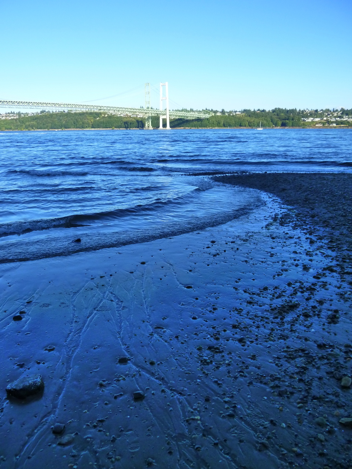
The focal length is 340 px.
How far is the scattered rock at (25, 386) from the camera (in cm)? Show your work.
Edge pixels: (7, 393), (43, 380)
Real span ≈ 24.4 cm
Span in the image = √((43 - 7)² + (393 - 380)²) = 38 px
Depth = focal length · real span / span in the image = 340 · 24.4 / 38 = 218.3 cm
